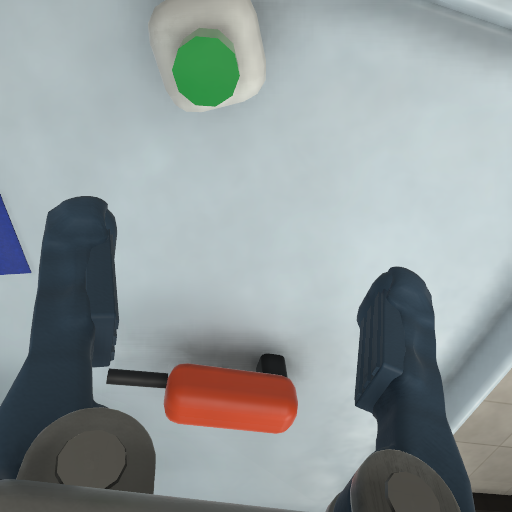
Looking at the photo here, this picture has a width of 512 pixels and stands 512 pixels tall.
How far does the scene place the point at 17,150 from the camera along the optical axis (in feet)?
1.120

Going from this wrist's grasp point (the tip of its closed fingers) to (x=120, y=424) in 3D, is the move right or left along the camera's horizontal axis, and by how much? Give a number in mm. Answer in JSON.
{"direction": "left", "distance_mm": 18}

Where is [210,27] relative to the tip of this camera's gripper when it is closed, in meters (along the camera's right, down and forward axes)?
(-0.018, -0.108, 0.072)

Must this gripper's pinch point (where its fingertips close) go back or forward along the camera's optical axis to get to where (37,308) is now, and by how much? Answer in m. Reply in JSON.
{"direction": "back", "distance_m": 0.043}

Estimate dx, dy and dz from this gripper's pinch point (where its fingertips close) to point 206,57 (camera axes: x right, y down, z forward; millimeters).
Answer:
(-18, -83, 49)

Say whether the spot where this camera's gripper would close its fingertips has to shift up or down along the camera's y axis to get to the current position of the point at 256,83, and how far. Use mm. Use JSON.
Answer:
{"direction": "up", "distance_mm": 90}

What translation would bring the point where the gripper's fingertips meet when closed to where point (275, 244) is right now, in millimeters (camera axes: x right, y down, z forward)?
(21, -13, 286)

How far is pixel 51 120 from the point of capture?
330 millimetres

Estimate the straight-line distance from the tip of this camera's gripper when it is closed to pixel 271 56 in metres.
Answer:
0.244

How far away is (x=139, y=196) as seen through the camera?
1.217 feet

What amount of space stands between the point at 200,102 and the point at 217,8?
0.049 m

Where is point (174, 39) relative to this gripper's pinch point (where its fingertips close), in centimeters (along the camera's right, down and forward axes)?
(-3.5, -10.3, 7.4)

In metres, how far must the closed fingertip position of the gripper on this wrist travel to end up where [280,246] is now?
0.289

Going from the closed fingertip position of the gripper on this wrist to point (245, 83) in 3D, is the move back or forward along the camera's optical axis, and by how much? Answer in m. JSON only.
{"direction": "forward", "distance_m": 0.089}

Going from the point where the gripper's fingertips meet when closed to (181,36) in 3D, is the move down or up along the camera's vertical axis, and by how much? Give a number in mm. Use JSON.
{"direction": "up", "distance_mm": 104}

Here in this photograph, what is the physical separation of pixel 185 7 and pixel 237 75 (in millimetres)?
49

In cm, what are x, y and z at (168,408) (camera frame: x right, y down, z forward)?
(-8.7, 15.1, 41.9)

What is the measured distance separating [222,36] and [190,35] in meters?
0.014

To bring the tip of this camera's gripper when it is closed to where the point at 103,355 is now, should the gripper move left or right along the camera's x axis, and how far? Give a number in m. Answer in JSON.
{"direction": "left", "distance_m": 0.029}

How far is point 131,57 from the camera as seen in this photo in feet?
1.012
